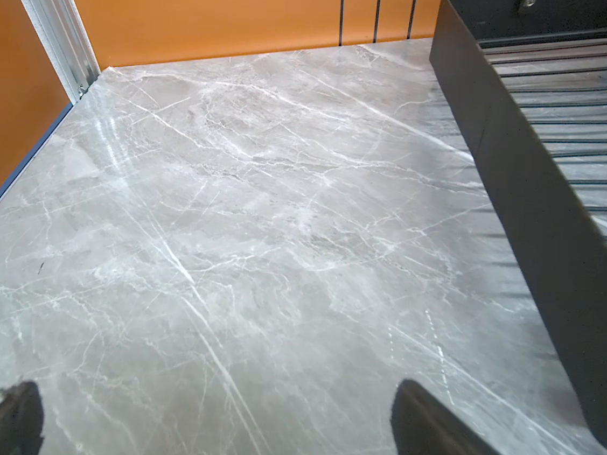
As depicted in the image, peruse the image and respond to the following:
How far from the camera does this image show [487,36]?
12.74 inches

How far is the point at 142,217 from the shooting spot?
0.24 meters

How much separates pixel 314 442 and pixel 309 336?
43 millimetres

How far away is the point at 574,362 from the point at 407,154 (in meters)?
0.15

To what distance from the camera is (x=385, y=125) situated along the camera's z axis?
0.987 feet

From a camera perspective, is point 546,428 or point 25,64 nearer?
point 546,428

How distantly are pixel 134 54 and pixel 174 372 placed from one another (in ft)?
1.35

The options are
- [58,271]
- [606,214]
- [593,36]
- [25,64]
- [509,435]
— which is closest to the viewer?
[509,435]

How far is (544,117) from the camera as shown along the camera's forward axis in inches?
11.74

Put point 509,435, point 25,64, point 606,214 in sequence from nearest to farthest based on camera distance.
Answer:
point 509,435 → point 606,214 → point 25,64

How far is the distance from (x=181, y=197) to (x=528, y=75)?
292 mm

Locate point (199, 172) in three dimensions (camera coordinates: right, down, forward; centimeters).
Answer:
(-8.3, -4.1, 27.2)

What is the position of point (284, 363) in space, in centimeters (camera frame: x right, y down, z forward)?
(-1.1, 6.1, 18.3)

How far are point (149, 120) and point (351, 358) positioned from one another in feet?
0.87

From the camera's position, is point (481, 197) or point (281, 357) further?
point (481, 197)

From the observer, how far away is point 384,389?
0.584 ft

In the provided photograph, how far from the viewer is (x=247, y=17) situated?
40.5cm

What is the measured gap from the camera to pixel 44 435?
15.6cm

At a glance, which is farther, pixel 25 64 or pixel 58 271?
pixel 25 64

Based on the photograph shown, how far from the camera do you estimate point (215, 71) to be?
14.87 inches

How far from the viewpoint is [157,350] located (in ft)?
0.60

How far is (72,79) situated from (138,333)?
0.39 metres

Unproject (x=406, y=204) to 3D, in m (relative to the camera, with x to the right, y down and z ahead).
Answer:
(0.061, -0.015, 0.247)
